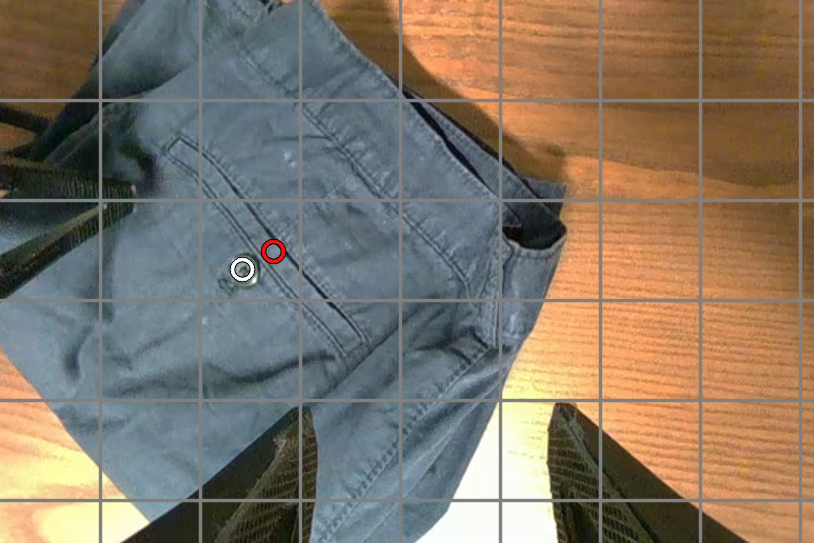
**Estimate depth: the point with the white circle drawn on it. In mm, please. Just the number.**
251

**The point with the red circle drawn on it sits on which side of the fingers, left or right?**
left

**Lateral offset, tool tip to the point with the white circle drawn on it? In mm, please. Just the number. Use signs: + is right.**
-94

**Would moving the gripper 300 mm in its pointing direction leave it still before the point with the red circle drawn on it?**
no

